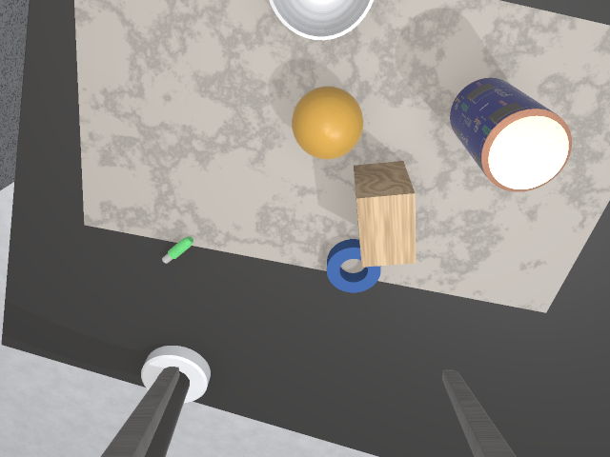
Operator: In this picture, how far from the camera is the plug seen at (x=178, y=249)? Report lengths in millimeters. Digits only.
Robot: 540
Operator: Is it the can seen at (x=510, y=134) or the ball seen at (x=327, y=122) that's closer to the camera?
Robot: can
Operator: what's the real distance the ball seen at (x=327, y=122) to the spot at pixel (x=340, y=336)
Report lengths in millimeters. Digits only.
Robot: 308
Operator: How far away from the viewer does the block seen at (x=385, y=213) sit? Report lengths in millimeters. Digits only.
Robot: 425
